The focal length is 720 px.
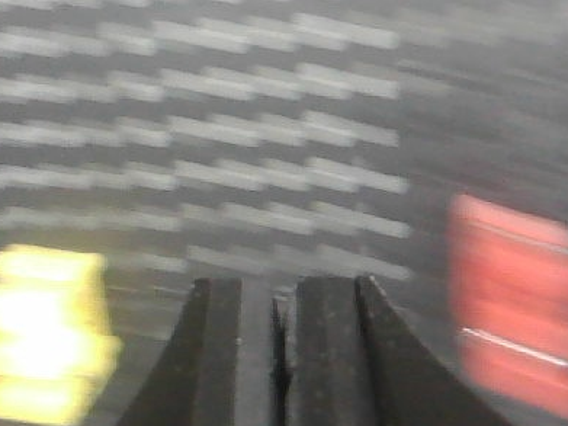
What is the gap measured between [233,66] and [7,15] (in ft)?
0.272

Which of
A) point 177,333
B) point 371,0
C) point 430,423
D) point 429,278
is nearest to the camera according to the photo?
point 430,423

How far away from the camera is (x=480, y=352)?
0.259 m

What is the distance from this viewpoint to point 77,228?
27.4cm

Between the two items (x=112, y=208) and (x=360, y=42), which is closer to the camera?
(x=360, y=42)

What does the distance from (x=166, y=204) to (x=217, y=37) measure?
0.214ft

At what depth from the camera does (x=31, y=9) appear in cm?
24.8

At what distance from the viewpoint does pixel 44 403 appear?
24.8cm

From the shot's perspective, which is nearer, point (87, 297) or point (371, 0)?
point (371, 0)

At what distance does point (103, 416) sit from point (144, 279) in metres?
0.065

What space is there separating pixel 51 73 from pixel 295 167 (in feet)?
0.308

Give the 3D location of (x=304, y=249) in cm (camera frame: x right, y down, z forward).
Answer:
(0.7, 1.3, 26.0)

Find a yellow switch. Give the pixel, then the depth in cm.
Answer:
[37,333], 24.3 cm

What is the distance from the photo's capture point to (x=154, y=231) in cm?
26.9

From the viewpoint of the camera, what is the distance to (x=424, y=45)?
0.226 m

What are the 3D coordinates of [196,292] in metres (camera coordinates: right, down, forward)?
(-0.013, 0.012, 0.109)

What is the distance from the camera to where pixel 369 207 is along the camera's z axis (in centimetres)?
25.0

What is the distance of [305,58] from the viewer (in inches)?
9.26

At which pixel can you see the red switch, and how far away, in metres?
(525,308), 0.236 metres
